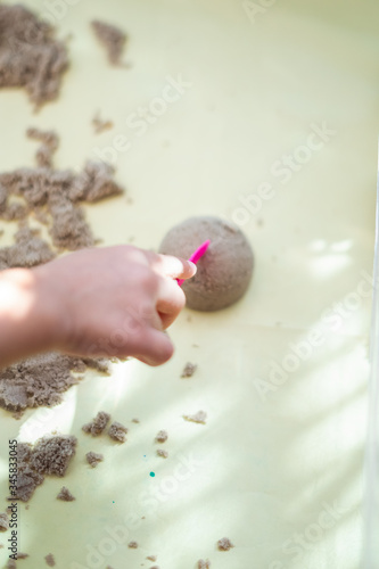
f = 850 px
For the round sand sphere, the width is five centimetres.
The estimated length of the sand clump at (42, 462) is five centimetres.
